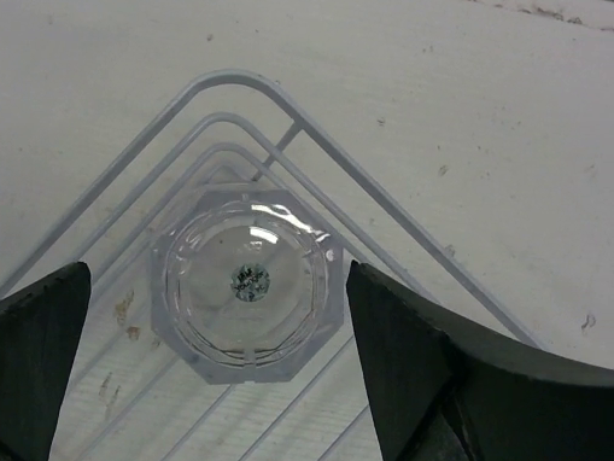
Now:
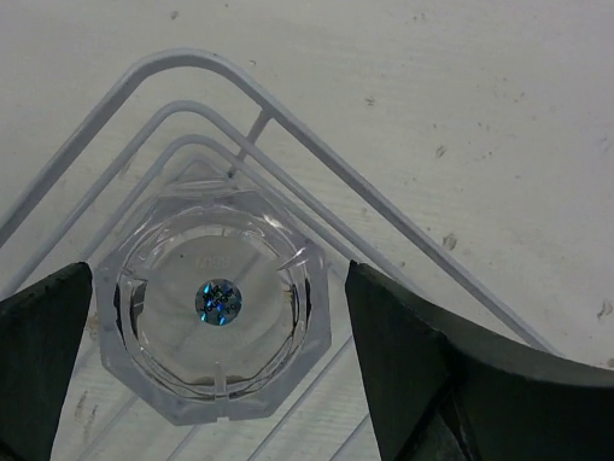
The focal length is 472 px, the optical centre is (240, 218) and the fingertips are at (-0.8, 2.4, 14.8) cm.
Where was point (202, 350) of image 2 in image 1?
[234, 322]
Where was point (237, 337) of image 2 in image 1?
[264, 313]
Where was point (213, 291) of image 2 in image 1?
[246, 272]
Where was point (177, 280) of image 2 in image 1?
[217, 261]
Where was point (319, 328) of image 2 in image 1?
[333, 312]
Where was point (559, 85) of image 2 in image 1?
[552, 116]
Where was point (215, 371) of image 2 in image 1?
[244, 341]
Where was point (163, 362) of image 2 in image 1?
[201, 331]
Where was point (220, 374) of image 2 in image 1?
[248, 344]
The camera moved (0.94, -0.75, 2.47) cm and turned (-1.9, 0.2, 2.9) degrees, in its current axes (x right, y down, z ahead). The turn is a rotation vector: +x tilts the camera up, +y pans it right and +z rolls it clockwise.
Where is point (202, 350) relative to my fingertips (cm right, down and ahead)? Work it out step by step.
Match in image 1: (234, 322)
Lens distortion: small
With the camera's turn undone = (234, 322) rotated by (1.9, -0.2, -2.9) degrees = (237, 306)
Parallax in y = 306 - 350 = -44 px
Pixels from centre = 306 - 218 = 88 px
Depth = (focal length * move down - pixels from centre * move ahead) / parallax = (472 * (-0.75) - 88 * 2.47) / (-44) = (-354 - 217.36) / (-44) = -571.36 / (-44) = 13.0 cm
Right of the camera = (x - centre x) * depth / focal length = (202 - 240) * 13.0 / 472 = -1.0 cm
Down from the camera = (y - centre y) * depth / focal length = (350 - 218) * 13.0 / 472 = 3.6 cm
Offset = (right, down, depth) - fingertips = (-1.0, 3.6, 13.0) - (-0.8, 2.4, 14.8) = (-0.2, 1.2, -1.8) cm
If I closed now, would that point be between the fingertips? yes
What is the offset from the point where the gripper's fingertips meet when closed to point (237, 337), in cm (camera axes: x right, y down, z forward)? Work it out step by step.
Match in image 1: (264, 313)
Lens distortion: small
With the camera's turn undone = (264, 313) rotated by (1.9, -0.2, -2.9) degrees = (267, 296)
Parallax in y = 296 - 337 = -41 px
Pixels from centre = 296 - 218 = 78 px
Depth = (focal length * move down - pixels from centre * move ahead) / parallax = (472 * (-0.75) - 78 * 2.47) / (-41) = (-354 - 192.66) / (-41) = -546.66 / (-41) = 13.3 cm
Right of the camera = (x - centre x) * depth / focal length = (237 - 240) * 13.3 / 472 = -0.1 cm
Down from the camera = (y - centre y) * depth / focal length = (337 - 218) * 13.3 / 472 = 3.4 cm
Offset = (right, down, depth) - fingertips = (-0.1, 3.4, 13.3) - (-0.8, 2.4, 14.8) = (0.7, 1.0, -1.5) cm
If I closed now, would that point be between the fingertips? yes
